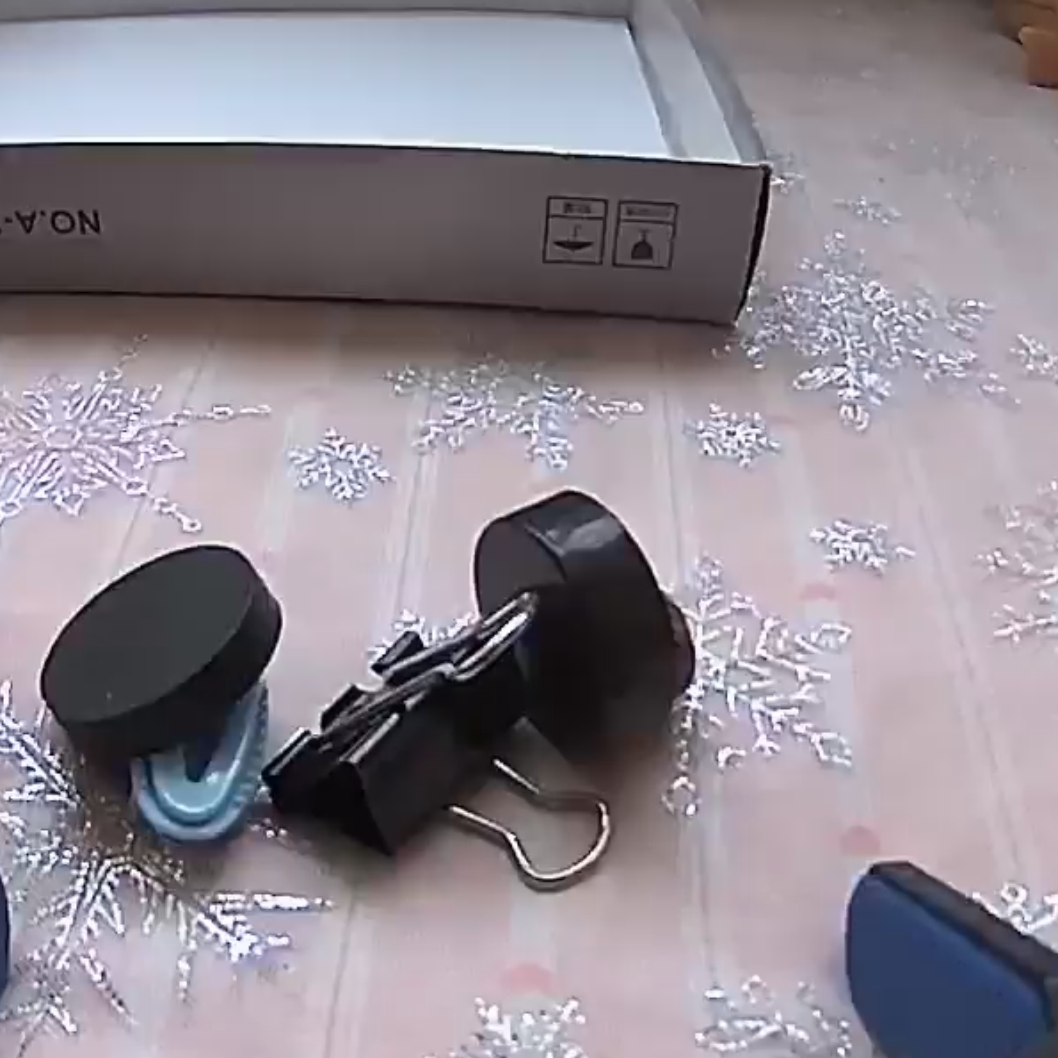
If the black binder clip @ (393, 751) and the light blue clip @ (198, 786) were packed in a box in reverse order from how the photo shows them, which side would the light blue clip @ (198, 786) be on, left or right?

Right.

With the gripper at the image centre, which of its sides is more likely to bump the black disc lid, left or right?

Left.

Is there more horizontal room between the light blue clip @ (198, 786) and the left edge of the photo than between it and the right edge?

No.

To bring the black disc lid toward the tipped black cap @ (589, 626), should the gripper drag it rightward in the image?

Yes.

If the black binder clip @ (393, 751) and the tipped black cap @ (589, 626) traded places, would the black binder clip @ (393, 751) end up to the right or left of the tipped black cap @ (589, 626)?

Right.

